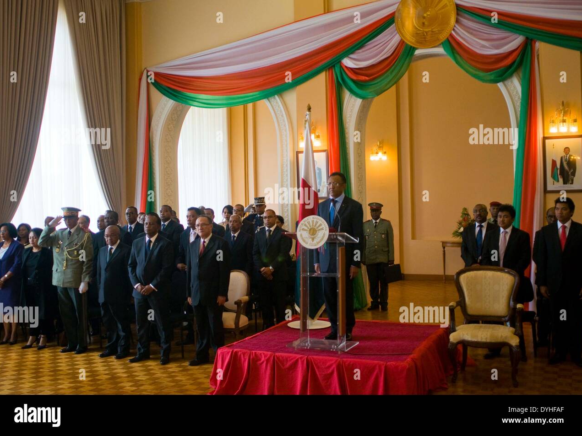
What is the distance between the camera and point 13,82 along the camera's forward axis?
846 centimetres

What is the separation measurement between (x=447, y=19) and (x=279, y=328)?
486cm

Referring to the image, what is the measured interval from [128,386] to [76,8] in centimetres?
677

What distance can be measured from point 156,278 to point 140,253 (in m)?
0.34

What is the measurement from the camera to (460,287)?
5.74 m

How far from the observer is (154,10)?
34.8ft

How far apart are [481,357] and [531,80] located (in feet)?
12.4

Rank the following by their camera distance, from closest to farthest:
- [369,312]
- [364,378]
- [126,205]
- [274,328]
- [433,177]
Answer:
[364,378] → [274,328] → [369,312] → [126,205] → [433,177]

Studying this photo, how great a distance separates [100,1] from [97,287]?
551 cm

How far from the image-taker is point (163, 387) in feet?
17.3

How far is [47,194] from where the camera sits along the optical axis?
8971mm

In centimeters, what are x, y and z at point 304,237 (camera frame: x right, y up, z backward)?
(12, -16, -502)

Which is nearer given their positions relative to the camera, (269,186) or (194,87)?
(194,87)

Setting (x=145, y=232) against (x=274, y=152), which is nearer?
(x=145, y=232)

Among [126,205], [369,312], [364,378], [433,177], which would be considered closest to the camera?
[364,378]

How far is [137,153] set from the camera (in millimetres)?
10561

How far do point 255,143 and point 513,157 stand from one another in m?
5.58

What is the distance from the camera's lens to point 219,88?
9.77 meters

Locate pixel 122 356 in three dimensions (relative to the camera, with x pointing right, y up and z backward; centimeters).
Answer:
(-188, -154, -651)

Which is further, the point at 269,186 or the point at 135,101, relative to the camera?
the point at 269,186

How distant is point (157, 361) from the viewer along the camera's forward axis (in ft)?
20.8

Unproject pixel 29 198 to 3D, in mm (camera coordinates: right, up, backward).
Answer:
(-3893, 293, -8721)

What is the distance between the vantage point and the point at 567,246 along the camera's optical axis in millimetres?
5693
